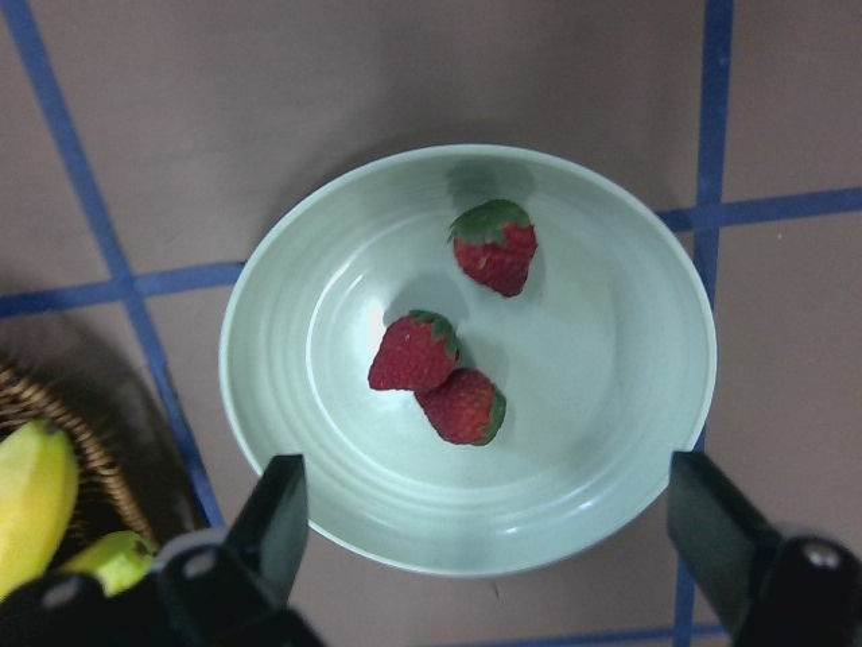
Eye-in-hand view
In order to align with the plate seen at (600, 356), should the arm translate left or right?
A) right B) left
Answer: A) right
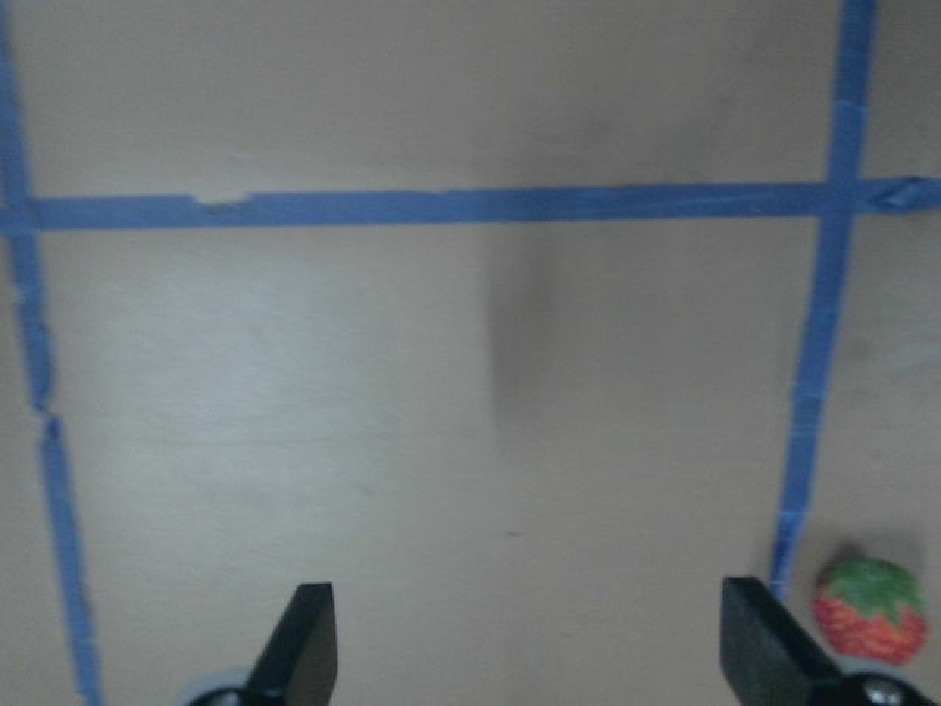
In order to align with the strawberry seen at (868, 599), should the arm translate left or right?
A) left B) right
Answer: B) right
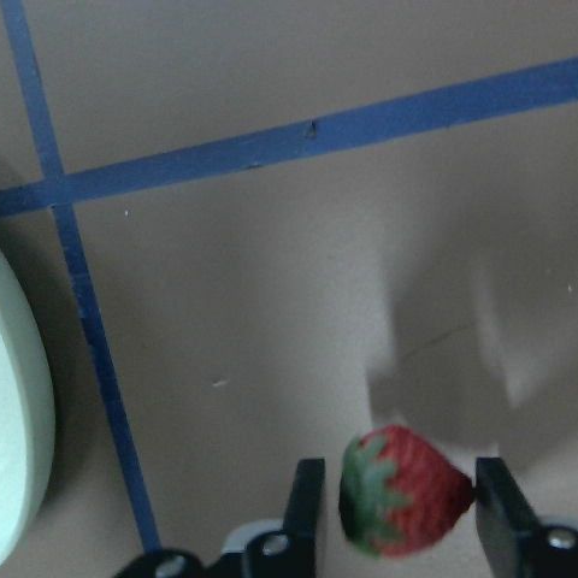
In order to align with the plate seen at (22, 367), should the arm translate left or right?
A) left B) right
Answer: A) left
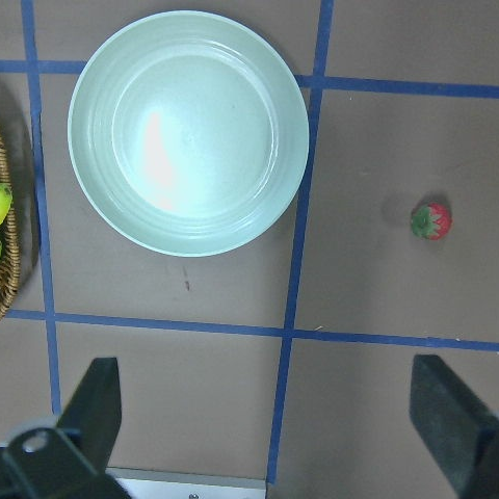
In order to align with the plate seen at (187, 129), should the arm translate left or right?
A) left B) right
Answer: A) left
